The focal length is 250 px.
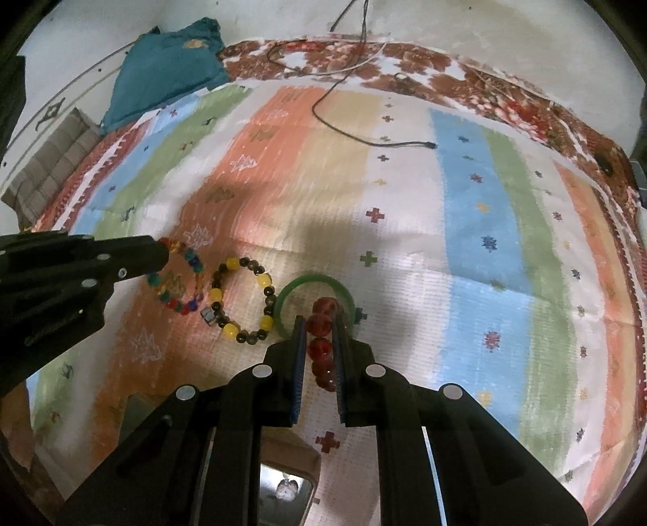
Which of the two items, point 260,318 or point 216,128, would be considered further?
point 216,128

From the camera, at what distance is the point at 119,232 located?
26.3 centimetres

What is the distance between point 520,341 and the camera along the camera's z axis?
189mm

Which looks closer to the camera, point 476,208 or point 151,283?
point 151,283

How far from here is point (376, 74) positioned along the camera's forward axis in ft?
1.554

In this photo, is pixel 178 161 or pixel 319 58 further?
pixel 319 58

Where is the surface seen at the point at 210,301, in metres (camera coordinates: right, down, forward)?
(-0.108, 0.035, 0.221)

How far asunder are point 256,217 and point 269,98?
1.032 feet

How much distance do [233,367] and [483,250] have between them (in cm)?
28.2

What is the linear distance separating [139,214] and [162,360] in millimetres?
208

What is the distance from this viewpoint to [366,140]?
0.333 m

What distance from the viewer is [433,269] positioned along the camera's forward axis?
22.7 centimetres

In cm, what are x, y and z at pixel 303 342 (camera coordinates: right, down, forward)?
(-0.8, 3.2, 10.1)

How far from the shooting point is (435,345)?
0.195m

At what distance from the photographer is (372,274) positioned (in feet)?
0.755

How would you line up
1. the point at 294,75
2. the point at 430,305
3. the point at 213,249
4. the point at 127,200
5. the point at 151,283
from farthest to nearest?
the point at 294,75
the point at 127,200
the point at 213,249
the point at 430,305
the point at 151,283

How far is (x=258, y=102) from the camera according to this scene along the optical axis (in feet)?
1.326

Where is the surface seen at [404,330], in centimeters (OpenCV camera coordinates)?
(7.2, 5.7, 20.4)

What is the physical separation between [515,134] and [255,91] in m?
0.601

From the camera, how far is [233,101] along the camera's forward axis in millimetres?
415

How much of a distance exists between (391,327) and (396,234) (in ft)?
0.326

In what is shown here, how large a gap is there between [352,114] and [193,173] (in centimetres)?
27.6

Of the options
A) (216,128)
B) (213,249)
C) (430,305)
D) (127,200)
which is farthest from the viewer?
(216,128)
